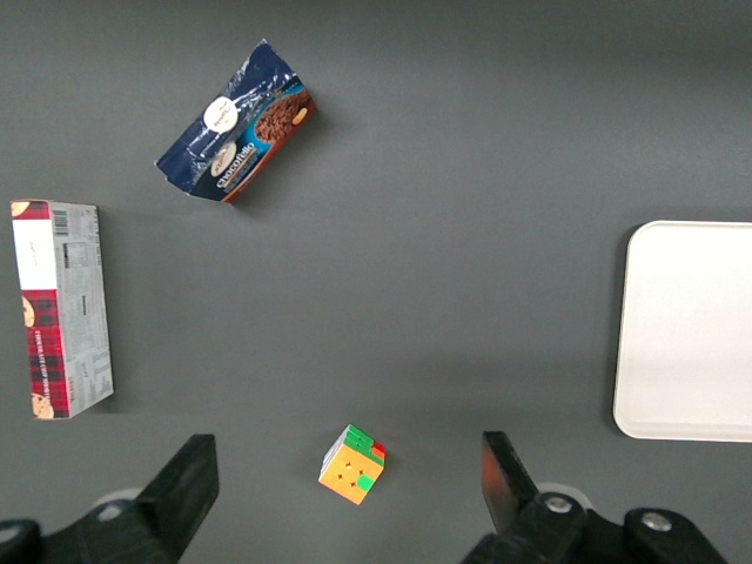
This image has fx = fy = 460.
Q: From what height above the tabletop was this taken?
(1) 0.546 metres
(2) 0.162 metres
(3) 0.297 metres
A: 1
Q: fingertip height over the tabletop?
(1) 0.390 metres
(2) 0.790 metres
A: 1
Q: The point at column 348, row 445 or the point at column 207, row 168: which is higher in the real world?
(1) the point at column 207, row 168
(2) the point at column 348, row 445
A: 1
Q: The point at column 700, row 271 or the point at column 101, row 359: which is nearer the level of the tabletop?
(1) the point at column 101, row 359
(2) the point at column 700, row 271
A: 2
